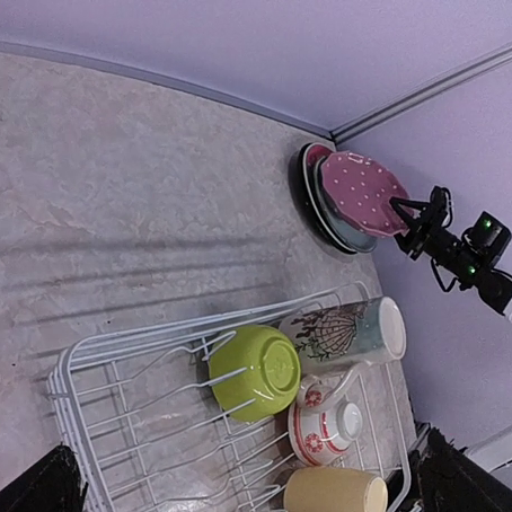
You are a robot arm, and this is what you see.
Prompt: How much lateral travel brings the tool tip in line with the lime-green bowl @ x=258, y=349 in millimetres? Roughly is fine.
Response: 16 to the right

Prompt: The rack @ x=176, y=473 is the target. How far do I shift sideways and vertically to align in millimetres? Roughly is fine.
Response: 67 to the left / 253 down

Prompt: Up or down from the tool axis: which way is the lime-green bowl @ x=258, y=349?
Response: down

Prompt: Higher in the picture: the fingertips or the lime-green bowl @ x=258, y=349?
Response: the lime-green bowl @ x=258, y=349

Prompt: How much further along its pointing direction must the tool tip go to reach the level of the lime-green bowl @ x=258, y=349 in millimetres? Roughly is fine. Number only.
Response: 260

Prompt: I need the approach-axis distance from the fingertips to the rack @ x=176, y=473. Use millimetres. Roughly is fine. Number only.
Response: 174

